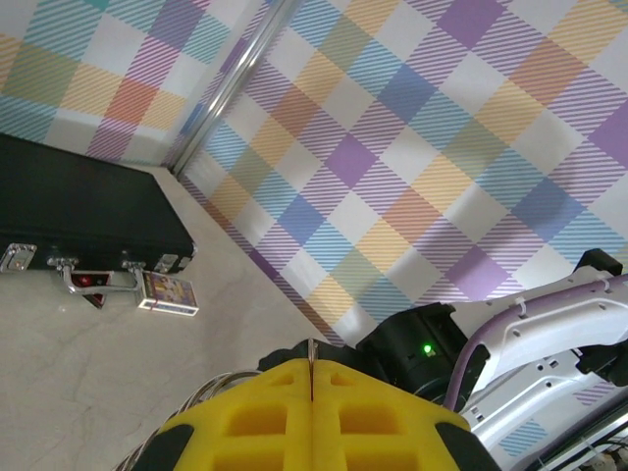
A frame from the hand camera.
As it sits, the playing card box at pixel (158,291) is 2.0 cm tall.
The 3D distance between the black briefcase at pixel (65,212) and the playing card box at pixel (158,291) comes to 16.0 cm.
